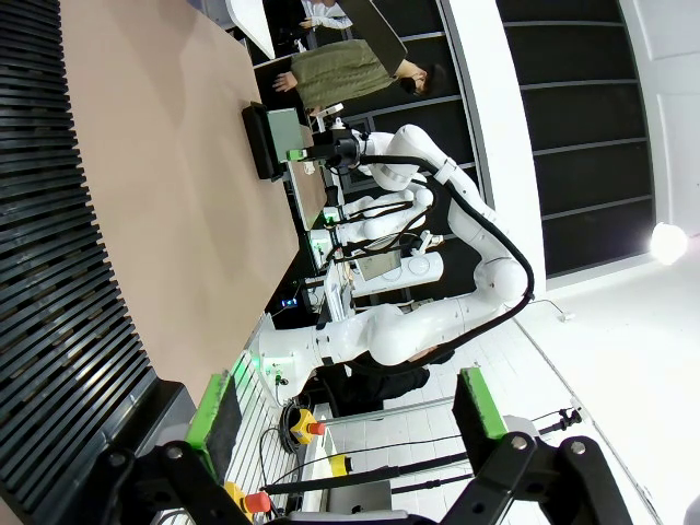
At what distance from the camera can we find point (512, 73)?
410.8 cm

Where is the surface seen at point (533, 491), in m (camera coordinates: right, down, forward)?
(0.055, 0.066, 0.096)

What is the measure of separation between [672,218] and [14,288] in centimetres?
656.0

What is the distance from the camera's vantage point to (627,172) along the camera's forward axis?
456.1 cm

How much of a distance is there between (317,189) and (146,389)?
250.4 cm

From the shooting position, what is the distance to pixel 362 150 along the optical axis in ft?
3.199

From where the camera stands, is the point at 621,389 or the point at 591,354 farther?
the point at 591,354

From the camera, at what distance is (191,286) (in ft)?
1.490

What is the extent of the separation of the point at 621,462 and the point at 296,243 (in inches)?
110.98

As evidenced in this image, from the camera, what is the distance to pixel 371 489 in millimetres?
991

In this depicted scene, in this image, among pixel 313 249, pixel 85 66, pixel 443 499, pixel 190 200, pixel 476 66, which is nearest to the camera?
pixel 85 66

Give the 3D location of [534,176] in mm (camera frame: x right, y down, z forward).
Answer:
(2309, -1146, 4493)

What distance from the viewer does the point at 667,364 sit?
2.884m

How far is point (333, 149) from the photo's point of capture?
912 mm

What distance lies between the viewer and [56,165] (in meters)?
0.222

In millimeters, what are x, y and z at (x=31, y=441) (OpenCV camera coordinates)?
(-175, 95, 151)

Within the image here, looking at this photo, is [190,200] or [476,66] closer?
[190,200]

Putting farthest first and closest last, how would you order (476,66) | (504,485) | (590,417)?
1. (476,66)
2. (590,417)
3. (504,485)

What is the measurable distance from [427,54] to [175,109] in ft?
15.346

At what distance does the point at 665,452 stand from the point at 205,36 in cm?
352.5

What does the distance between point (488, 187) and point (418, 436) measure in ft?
9.996

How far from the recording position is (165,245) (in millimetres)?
409

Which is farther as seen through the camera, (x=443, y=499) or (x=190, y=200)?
(x=443, y=499)
